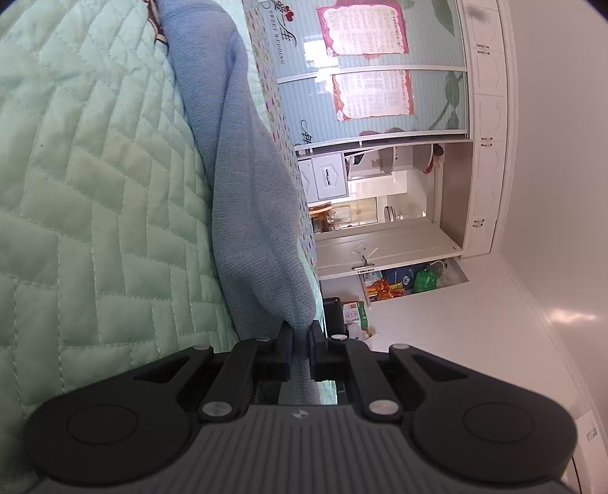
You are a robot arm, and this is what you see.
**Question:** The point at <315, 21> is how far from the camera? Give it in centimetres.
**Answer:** 152 centimetres

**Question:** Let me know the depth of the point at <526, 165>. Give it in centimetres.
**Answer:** 188 centimetres

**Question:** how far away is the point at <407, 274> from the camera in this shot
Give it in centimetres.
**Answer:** 266 centimetres

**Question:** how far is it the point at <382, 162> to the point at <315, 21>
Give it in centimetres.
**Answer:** 149 centimetres

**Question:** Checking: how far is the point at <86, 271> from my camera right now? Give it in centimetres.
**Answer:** 8 centimetres

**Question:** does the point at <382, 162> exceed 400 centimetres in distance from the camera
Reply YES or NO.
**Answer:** NO

